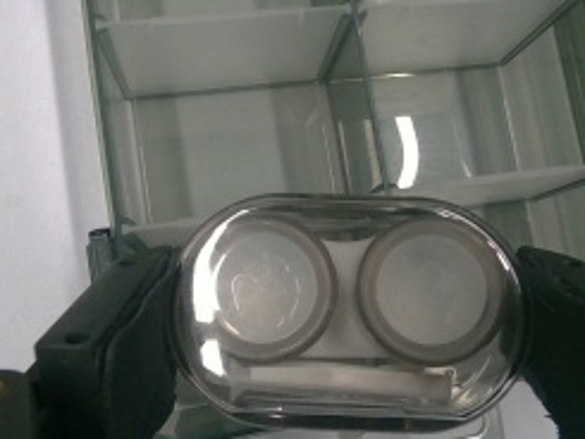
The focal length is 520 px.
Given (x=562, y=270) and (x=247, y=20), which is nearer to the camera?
(x=562, y=270)

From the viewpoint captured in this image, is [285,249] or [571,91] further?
[571,91]

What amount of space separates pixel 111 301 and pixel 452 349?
0.05 m

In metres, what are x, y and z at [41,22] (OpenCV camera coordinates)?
(-0.078, -0.061, 0.164)

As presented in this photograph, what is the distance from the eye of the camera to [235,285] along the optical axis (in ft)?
0.26

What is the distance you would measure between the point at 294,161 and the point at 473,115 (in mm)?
64

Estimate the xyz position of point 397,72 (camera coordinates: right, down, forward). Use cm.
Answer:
(3.5, -4.8, 17.4)

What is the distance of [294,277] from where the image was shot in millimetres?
80

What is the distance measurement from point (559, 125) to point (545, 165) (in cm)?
1.5

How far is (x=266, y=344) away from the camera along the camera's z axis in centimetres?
7.4

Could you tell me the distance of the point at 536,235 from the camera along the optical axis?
17.2cm

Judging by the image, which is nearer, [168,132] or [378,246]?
[378,246]

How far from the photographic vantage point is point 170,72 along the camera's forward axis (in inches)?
5.88

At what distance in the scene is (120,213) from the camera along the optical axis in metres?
0.12

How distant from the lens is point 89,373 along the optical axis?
2.47 inches

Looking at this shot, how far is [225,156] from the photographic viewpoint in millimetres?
163

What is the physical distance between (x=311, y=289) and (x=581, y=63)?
0.12 m

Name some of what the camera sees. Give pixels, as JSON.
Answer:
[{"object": "clear oval case", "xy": [347, 306]}]
